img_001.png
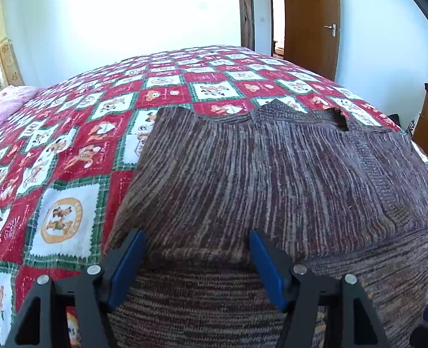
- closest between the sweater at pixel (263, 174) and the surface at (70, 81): sweater at pixel (263, 174)
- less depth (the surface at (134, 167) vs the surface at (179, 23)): surface at (134, 167)
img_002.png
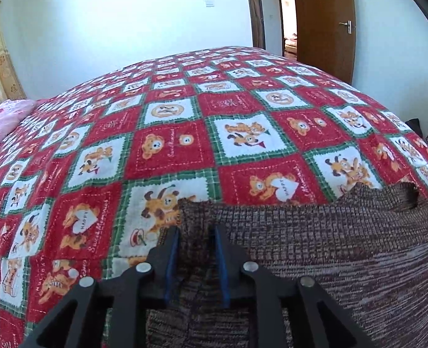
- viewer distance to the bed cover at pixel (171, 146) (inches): 8
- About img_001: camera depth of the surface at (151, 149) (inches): 7
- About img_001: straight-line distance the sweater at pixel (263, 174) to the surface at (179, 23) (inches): 86
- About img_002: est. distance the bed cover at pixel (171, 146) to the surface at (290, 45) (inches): 171
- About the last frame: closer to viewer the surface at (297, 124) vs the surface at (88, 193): surface at (88, 193)
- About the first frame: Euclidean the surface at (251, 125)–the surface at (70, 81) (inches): 44
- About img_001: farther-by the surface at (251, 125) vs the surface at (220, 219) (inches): 4
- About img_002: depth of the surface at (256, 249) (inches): 4
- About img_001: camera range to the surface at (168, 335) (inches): 3
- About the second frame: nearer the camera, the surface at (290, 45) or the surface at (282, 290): surface at (282, 290)
